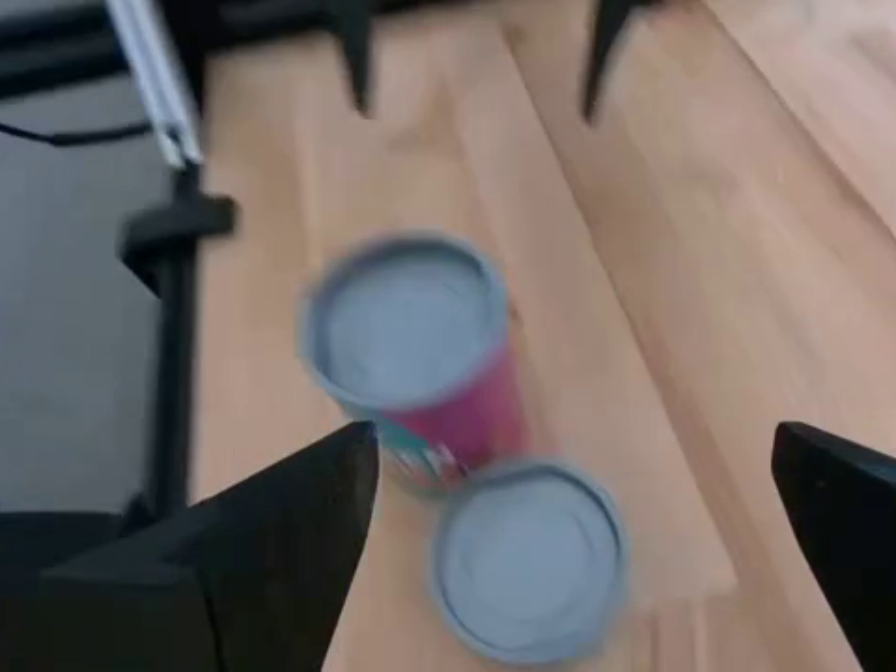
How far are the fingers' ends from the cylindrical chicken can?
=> 87 mm
